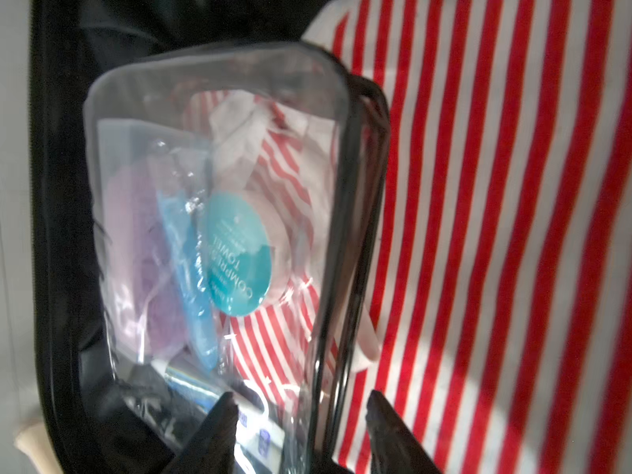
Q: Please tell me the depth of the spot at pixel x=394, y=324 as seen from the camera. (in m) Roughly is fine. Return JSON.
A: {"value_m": 0.11}
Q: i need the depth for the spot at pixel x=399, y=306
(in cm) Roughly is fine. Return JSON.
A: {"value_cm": 11}
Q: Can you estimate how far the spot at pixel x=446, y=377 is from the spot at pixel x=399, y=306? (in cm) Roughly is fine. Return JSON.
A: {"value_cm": 3}
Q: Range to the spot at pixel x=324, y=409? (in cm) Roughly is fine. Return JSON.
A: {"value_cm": 13}
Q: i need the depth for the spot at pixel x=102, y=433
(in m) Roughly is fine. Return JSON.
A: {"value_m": 0.17}
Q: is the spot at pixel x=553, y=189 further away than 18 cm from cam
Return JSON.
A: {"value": false}
